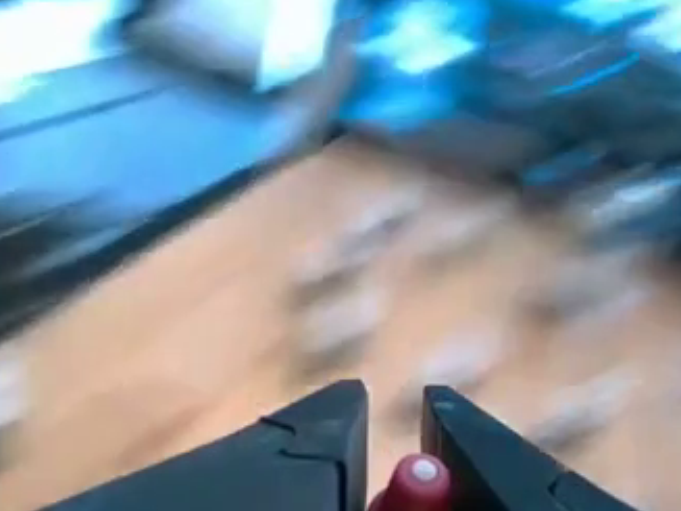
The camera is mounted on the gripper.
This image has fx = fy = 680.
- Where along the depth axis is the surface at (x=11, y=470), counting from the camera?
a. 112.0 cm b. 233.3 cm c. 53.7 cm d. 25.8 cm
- d
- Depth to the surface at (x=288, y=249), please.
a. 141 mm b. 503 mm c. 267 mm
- b
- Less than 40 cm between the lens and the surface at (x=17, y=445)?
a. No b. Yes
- b
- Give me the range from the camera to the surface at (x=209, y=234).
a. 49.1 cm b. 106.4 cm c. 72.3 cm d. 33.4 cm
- a
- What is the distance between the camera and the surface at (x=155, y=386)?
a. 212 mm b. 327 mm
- b
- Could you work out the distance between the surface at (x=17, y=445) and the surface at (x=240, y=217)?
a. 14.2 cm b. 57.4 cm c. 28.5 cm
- c
